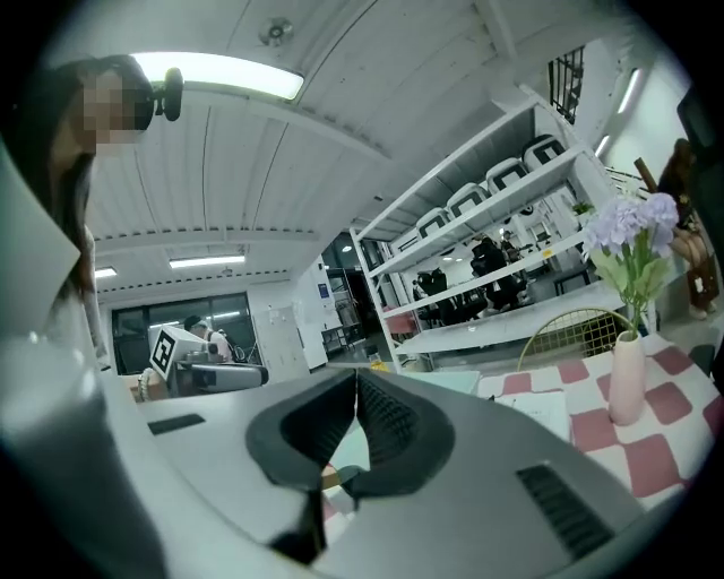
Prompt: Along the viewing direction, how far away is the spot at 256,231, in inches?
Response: approx. 93.9 in

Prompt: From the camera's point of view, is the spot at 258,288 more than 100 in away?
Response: yes

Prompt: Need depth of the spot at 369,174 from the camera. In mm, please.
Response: approx. 2107 mm

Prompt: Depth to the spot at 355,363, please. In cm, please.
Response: approx. 336.3 cm

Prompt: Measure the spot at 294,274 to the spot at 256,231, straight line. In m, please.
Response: approx. 1.918 m

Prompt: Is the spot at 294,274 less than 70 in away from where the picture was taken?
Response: no

